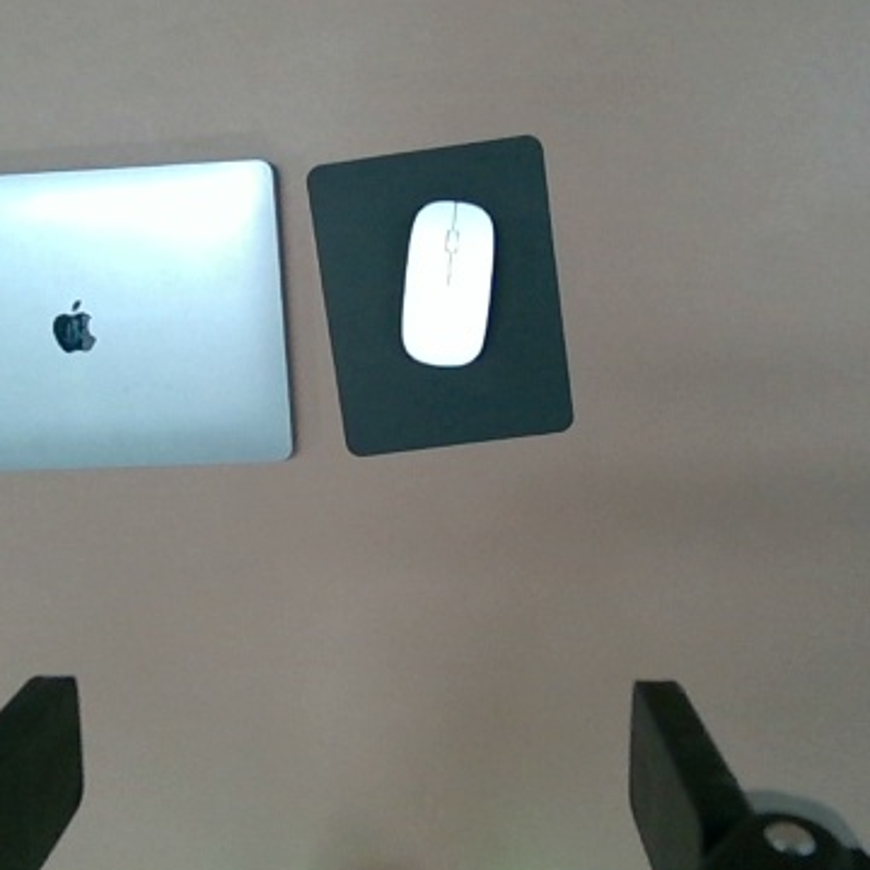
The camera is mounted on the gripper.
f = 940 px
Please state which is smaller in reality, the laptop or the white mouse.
white mouse

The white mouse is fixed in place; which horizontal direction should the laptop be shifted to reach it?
right

